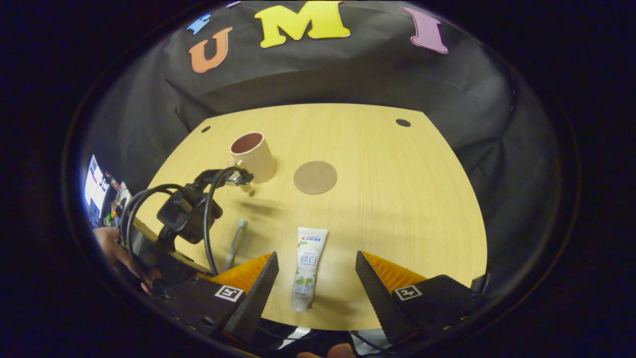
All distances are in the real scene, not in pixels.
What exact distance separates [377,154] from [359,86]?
367 millimetres

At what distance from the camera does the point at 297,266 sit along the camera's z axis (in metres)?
0.210

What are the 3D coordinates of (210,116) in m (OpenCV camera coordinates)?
(-0.568, -0.393, 0.622)

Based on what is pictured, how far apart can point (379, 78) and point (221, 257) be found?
0.766 m

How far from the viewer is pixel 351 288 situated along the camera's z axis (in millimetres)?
195

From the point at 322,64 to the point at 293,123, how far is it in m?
0.294

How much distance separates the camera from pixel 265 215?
0.964 ft

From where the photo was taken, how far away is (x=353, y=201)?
0.299 meters

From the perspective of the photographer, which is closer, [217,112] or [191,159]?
[191,159]

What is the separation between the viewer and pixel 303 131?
0.461m

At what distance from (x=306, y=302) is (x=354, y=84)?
723 millimetres

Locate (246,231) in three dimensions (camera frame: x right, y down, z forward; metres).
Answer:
(-0.140, 0.106, 0.272)

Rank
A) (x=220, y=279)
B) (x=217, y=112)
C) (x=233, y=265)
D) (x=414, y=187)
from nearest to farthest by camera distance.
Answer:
(x=220, y=279)
(x=233, y=265)
(x=414, y=187)
(x=217, y=112)

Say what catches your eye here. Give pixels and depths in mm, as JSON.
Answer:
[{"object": "white toothpaste tube", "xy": [307, 268], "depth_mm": 203}, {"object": "beige ceramic cup", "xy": [253, 156], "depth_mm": 287}, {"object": "pale yellow wood-grain desktop", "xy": [397, 209], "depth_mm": 279}, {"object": "flat round brown coaster", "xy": [315, 177], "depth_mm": 342}]

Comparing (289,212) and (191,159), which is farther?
(191,159)

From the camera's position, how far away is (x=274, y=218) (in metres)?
0.288

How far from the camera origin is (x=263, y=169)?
323mm

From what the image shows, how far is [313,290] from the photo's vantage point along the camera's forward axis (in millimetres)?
188
